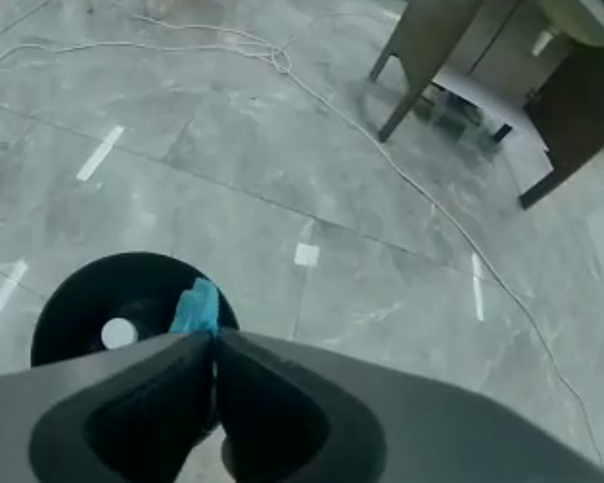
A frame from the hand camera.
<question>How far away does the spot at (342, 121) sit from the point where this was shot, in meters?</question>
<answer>0.934 m</answer>
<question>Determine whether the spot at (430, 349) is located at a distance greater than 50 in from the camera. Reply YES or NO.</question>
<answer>NO</answer>
